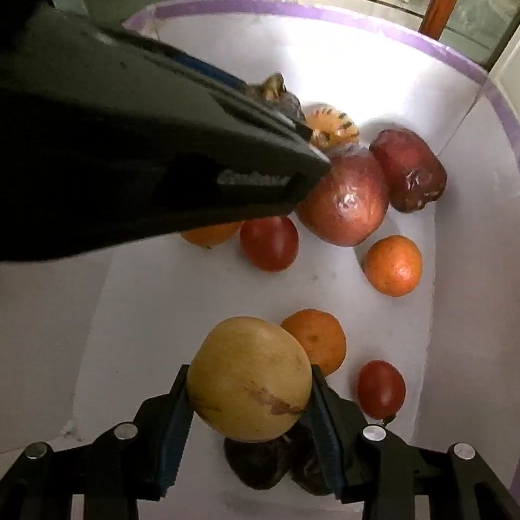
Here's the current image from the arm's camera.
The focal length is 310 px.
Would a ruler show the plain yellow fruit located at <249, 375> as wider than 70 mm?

No

